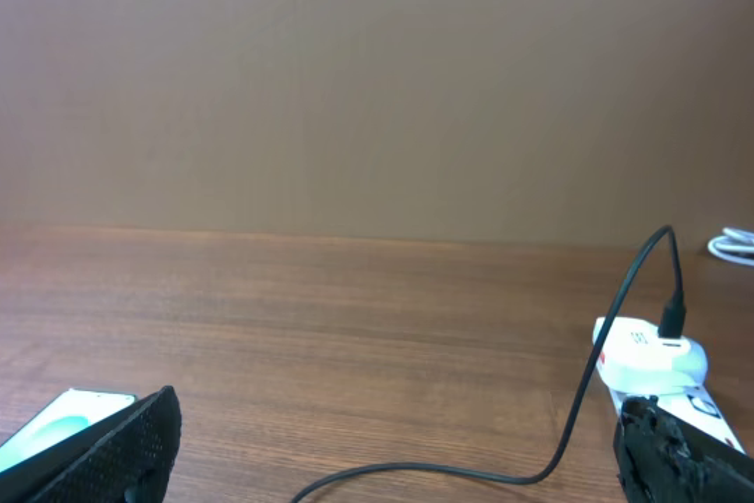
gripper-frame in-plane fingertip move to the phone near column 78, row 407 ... left: 25.5 cm / down: 18.9 cm
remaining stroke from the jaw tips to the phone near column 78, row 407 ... 19.8 cm
